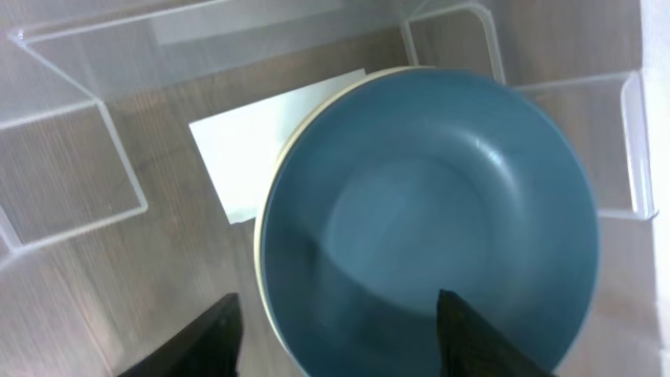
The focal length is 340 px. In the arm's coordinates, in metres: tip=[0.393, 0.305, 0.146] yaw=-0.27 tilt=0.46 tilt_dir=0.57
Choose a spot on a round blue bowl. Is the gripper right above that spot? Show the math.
Round blue bowl: at (431, 198)
Going straight down, the gripper lands at: (276, 234)
Gap right in the picture ≈ 0.113 m
Gap up in the picture ≈ 0.015 m
Picture right, in the arm's axes = (cos(yaw), sin(yaw)) = (cos(-0.27), sin(-0.27)) = (0.964, -0.267)
Picture up, in the arm's axes = (-sin(yaw), cos(yaw)) = (0.267, 0.964)
Move = gap right * picture right + gap up * picture up = 0.113 * (0.964, -0.267) + 0.015 * (0.267, 0.964) = (0.113, -0.016) m
New position = tip + move = (0.393, 0.305) + (0.113, -0.016) = (0.506, 0.289) m
Distance to move = sqrt(0.113^2 + (-0.016)^2) = 0.114 m
Lined up (within 0.02 m)? 0.114 >= 0.02, so no
